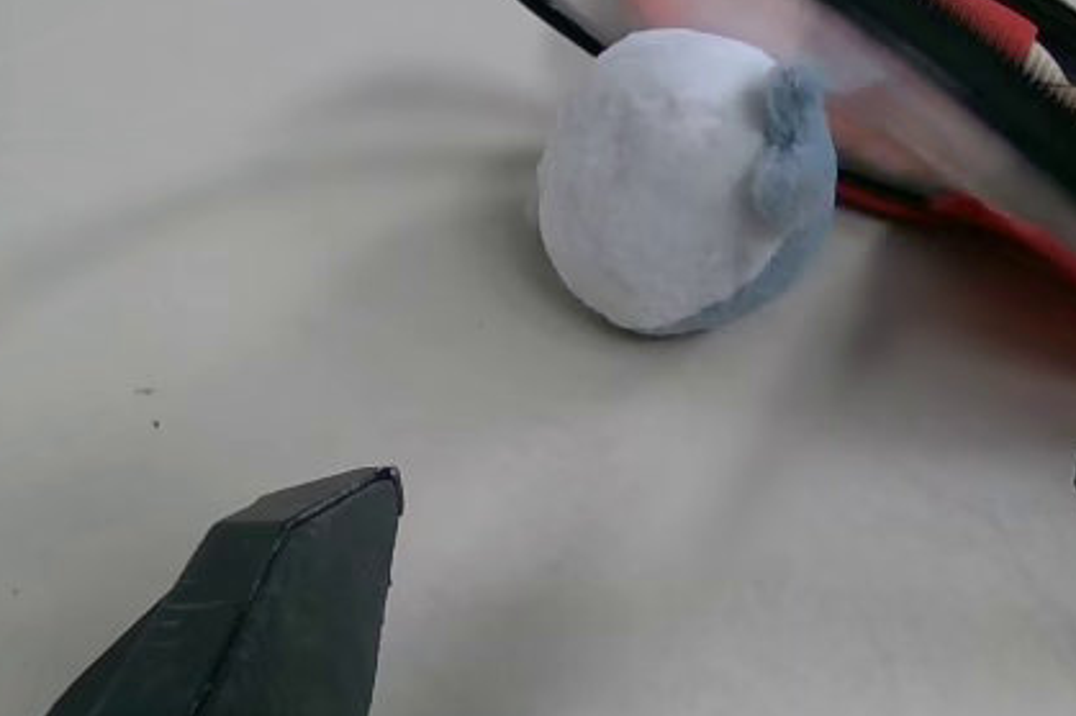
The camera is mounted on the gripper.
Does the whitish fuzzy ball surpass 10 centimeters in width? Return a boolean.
False
